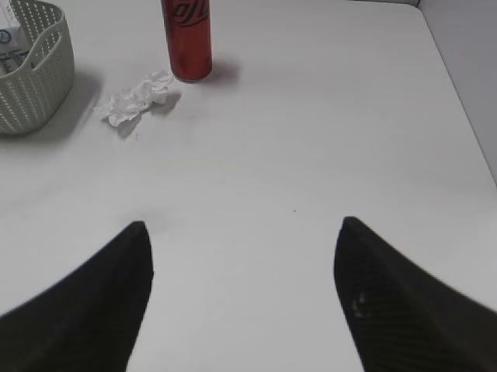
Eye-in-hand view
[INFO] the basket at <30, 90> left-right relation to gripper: left
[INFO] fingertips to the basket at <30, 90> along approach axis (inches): 11.3
